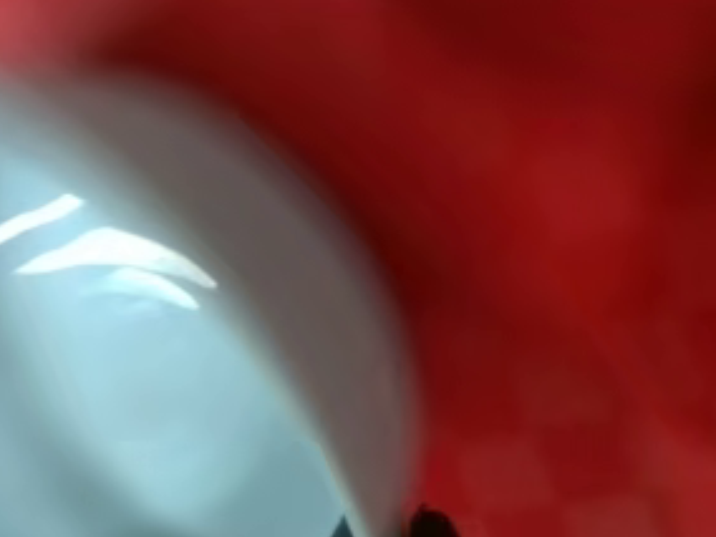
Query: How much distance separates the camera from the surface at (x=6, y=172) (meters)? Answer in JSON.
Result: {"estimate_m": 0.127}
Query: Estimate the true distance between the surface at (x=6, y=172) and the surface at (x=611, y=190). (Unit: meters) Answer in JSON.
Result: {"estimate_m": 0.090}
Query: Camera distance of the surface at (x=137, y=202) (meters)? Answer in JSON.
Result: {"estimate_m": 0.122}
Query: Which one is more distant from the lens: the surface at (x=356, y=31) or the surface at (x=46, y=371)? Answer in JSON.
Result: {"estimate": "surface at (x=46, y=371)"}
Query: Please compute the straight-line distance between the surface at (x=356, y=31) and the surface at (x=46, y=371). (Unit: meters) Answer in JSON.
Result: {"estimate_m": 0.079}
